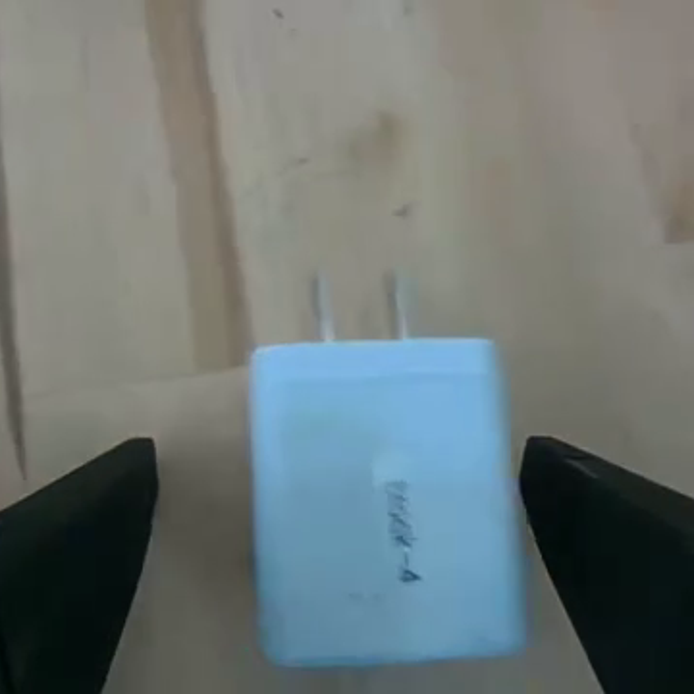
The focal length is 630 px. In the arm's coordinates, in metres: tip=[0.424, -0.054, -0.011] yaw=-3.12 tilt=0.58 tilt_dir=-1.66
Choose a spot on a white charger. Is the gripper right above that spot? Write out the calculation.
White charger: pixel (386, 498)
Going straight down, the gripper lands at: (342, 461)
Gap right in the picture ≈ 0.003 m
Gap up in the picture ≈ -0.006 m
Picture right, in the arm's axes = (cos(yaw), sin(yaw)) = (cos(-3.12), sin(-3.12)) = (-1.000, -0.022)
Picture up, in the arm's axes = (-sin(yaw), cos(yaw)) = (0.022, -1.000)
Move = gap right · picture right + gap up · picture up = 0.003 · (-1.000, -0.022) + (-0.006) · (0.022, -1.000) = (-0.003, 0.006) m
New position = tip + move = (0.424, -0.054) + (-0.003, 0.006) = (0.421, -0.048) m
Distance to move = √((-0.003)² + 0.006²) = 0.007 m
Lined up (within 0.02 m)? 0.007 < 0.02, so yes
